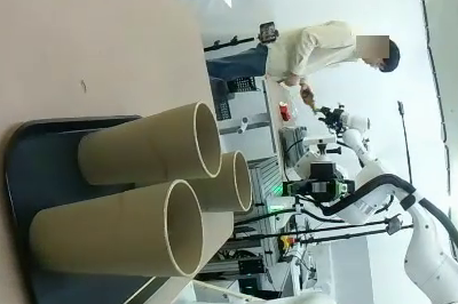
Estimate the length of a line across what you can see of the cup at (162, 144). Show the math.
Real size ≈ 16.6 cm
Endpoints: (78, 152), (218, 139)
Size in pixels = √((218 − 78)² + (152 − 139)²) = 141 px
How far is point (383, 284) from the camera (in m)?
3.154
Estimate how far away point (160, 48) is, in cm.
78.1
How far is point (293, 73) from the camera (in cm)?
225.5
